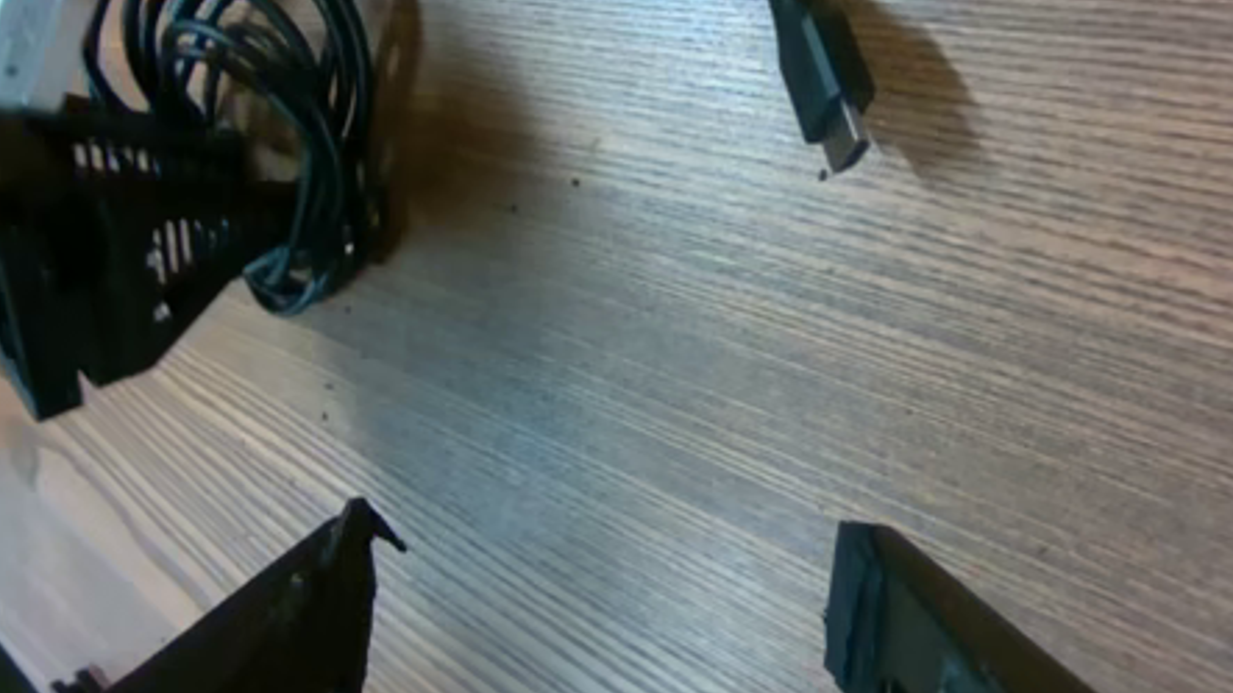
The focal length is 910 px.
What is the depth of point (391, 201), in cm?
31.0
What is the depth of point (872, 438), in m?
0.210
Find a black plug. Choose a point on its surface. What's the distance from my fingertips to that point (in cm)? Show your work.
Where the fingertips would meet: at (612, 565), depth ≈ 9.5 cm
Black plug: at (825, 70), depth ≈ 18.9 cm
Ahead = object depth - fingertip depth = 18.9 - 9.5 = 9.4 cm
Right of the fingertips ≈ 4.4 cm
Down from the fingertips ≈ -6.9 cm
Straight-line distance = √(ahead² + right² + down²) = √(9.4² + 4.4² + (-6.9)²) = 12.5 cm
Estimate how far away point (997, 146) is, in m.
0.188
